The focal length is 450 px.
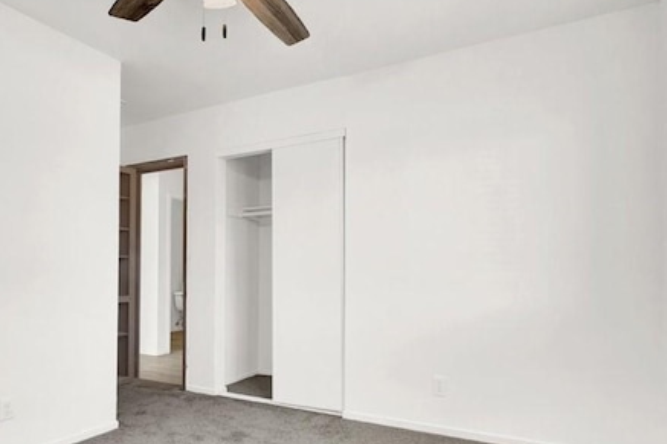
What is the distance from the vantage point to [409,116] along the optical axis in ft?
11.0

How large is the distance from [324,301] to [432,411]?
1.18 meters

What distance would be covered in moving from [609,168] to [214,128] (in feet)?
10.8

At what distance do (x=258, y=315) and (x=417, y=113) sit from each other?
2.64 metres

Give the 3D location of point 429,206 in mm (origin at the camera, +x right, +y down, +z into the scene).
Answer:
(694, -102, 3212)

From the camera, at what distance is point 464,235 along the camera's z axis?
3072mm

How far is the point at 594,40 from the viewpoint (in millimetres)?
2804

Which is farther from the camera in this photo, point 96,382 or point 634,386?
point 96,382

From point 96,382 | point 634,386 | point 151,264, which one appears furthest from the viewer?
point 151,264

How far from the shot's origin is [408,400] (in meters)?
3.16

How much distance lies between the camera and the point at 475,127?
3120 mm

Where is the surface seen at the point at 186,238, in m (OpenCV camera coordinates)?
(-1.42, 0.17, 4.37)

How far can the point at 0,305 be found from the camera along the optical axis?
2.60 meters

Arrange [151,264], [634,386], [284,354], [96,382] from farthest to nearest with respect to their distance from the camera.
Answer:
[151,264], [284,354], [96,382], [634,386]

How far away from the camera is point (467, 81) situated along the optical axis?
3.18 meters

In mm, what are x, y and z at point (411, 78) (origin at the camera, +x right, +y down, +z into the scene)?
(579, -1053, 3381)

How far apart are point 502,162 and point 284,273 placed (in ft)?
6.37

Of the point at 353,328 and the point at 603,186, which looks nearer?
the point at 603,186

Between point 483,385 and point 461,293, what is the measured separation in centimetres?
63

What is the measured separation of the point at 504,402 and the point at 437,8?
98.6 inches

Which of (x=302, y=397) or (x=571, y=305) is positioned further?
(x=302, y=397)

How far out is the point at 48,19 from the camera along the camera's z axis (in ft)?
9.54

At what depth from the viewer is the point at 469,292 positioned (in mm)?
3017
